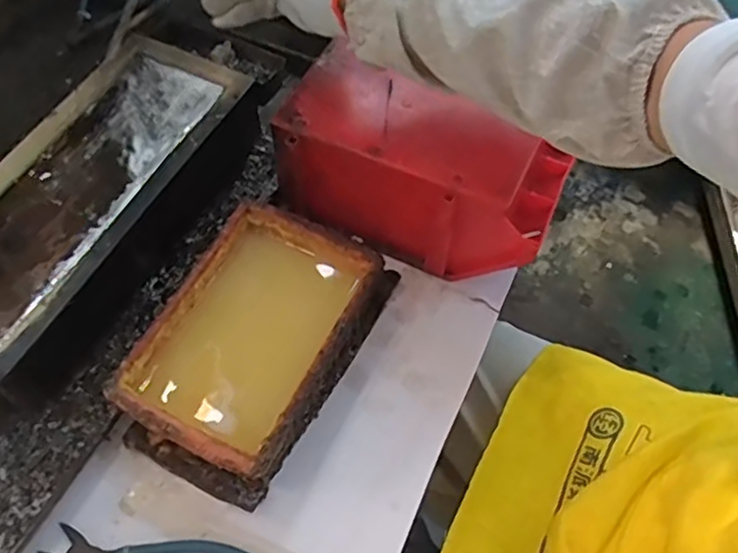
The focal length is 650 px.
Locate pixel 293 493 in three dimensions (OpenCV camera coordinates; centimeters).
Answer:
(-5.7, 16.2, 48.4)

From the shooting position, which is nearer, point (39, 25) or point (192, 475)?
point (192, 475)

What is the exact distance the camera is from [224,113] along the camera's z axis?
0.574m

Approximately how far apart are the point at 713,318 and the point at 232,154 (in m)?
1.261

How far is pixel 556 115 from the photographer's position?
1.307ft

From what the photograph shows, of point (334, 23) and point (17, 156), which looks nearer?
point (334, 23)

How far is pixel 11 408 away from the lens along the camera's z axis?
0.495 m

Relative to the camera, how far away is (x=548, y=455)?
570mm

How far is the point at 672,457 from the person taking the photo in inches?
20.17

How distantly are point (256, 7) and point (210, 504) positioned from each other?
39.2 centimetres

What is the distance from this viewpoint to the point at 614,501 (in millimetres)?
498

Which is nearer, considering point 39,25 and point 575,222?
point 39,25

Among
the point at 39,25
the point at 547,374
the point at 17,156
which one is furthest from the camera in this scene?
the point at 39,25

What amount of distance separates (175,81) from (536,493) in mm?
488

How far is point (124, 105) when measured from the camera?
1.919ft

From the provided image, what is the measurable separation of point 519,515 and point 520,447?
0.188 feet

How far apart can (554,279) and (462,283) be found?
1.010 m

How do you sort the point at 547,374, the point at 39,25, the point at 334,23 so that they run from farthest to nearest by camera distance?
the point at 39,25
the point at 547,374
the point at 334,23

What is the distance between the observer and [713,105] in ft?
1.000

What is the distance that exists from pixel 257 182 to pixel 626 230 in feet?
4.055

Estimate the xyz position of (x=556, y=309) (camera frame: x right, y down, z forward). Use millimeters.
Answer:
(426, 74, 1503)

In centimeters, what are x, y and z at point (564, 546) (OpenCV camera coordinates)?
(14.3, 19.8, 48.6)

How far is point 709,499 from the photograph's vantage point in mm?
483
